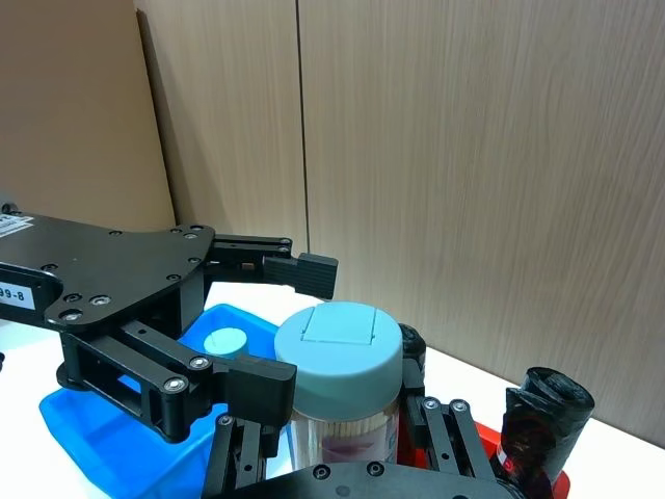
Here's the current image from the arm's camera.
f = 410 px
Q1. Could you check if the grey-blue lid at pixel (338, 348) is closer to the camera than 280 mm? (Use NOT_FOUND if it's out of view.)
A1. yes

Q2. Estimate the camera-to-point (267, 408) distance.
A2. It's roughly 128 mm from the lens.

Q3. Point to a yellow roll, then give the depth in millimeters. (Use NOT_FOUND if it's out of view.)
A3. NOT_FOUND

